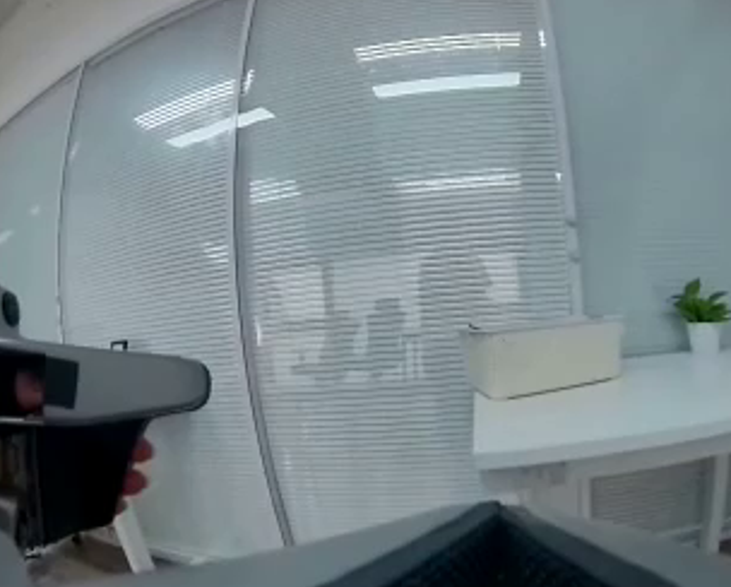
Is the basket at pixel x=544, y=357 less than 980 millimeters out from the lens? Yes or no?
Yes.
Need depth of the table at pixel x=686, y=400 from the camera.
Roughly 409 millimeters.
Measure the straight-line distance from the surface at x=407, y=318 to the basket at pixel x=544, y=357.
Roughly 511 millimeters.
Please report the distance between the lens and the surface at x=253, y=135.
Roughly 1306 millimeters.
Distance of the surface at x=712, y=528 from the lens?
Roughly 654 millimeters.
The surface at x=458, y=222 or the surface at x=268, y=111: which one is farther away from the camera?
The surface at x=268, y=111.
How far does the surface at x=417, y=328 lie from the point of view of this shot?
Roughly 1091 millimeters.
